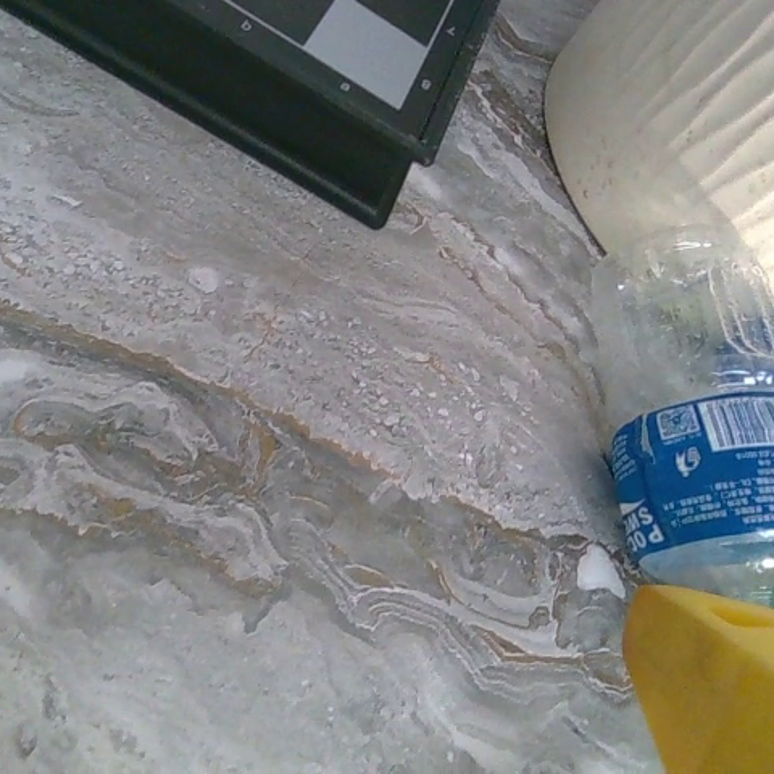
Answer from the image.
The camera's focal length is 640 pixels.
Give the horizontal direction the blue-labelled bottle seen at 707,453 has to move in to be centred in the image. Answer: Left.
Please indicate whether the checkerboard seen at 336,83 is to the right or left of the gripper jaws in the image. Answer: Right.
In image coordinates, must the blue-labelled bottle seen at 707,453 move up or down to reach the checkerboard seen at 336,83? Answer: Up.
